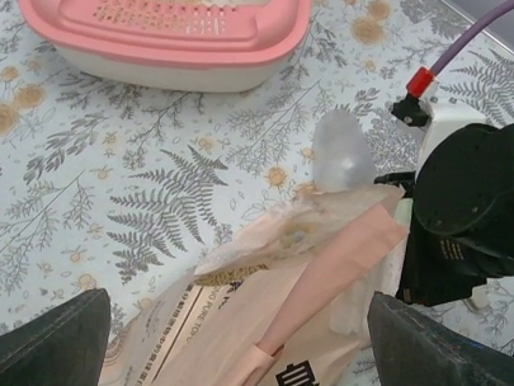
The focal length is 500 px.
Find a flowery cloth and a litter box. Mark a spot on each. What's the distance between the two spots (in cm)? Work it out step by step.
Flowery cloth: at (18, 183), depth ≈ 48.0 cm
Litter box: at (221, 45), depth ≈ 45.2 cm
Offset in the image plane ≈ 23.3 cm
Depth offset = 48.0 − 45.2 = 2.8 cm
Distance = √(offset in the image plane² + depth offset²) = √(23.3² + 2.8²) = 23.5 cm
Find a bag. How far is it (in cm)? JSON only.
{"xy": [258, 361], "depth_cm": 16.8}
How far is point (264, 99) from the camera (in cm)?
54.2
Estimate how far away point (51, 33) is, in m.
0.45
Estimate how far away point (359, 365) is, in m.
0.44
